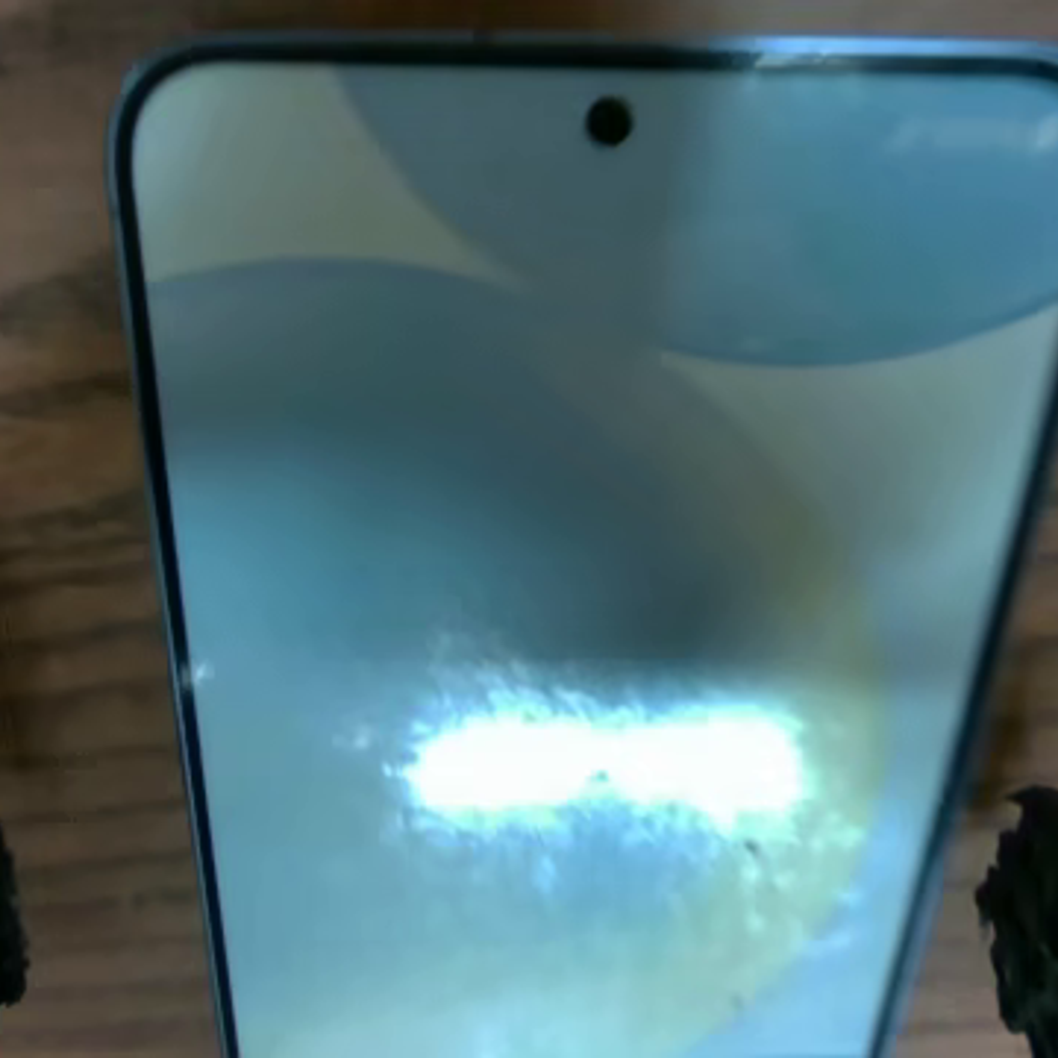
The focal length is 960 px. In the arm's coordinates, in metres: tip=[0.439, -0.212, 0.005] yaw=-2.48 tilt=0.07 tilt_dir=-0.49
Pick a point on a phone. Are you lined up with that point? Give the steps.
Phone: pixel (606, 312)
Where the gripper would land: (467, 859)
Error right in the image ≈ 0.010 m
Error up in the image ≈ 0.055 m
Image right, in the arm's axes = (cos(yaw), sin(yaw)) = (cos(-2.48), sin(-2.48)) = (-0.789, -0.614)
Image up, in the arm's axes = (-sin(yaw), cos(yaw)) = (0.614, -0.789)
Move = error right × image right + error up × image up = 0.010 × (-0.789, -0.614) + 0.055 × (0.614, -0.789) = (0.026, -0.050) m
Goal = tip + move = (0.439, -0.212) + (0.026, -0.050) = (0.465, -0.262) m
Length of the move = √(0.026² + (-0.050)²) = 0.056 m
Lined up (within 0.02 m)? 0.056 ≥ 0.02, so no
